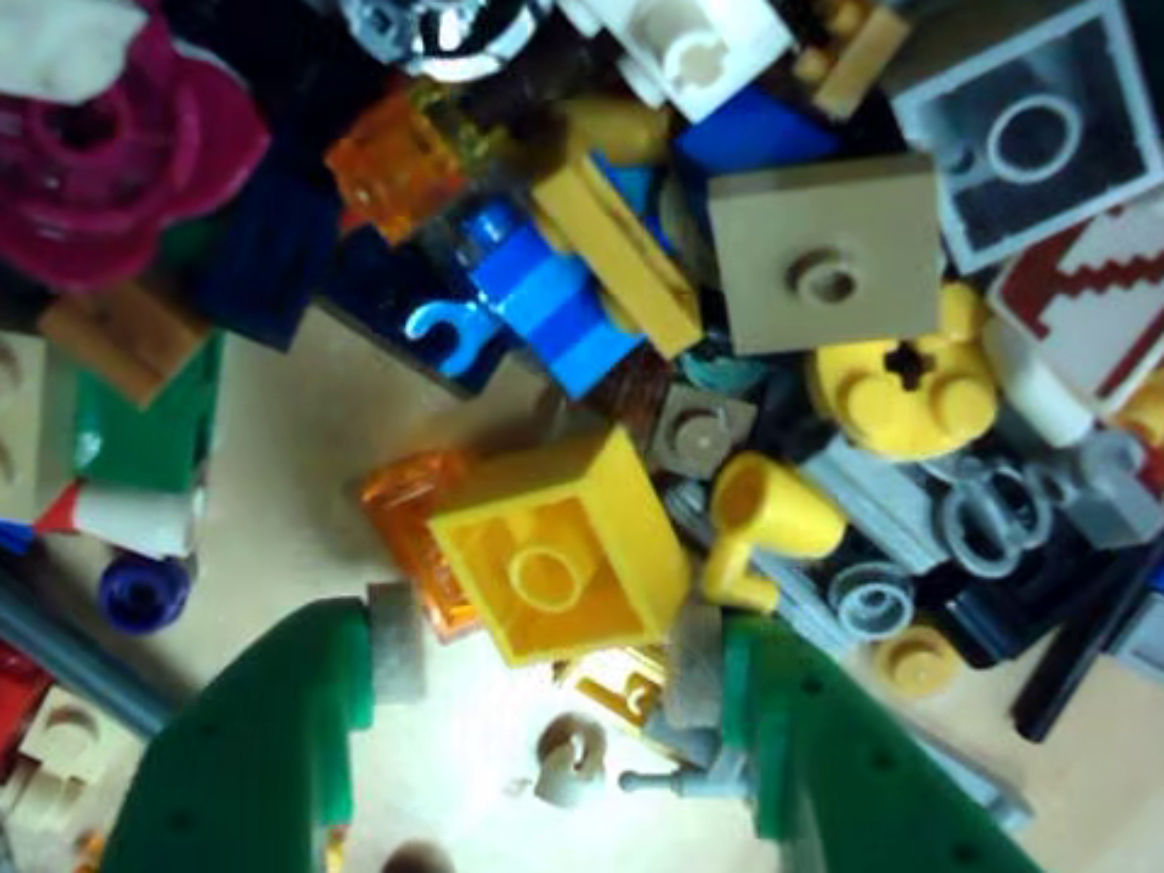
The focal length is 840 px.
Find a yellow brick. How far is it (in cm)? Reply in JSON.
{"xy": [552, 548], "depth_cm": 8.2}
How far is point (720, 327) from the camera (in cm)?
8.1
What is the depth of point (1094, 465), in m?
0.08
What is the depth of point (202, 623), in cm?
9.7
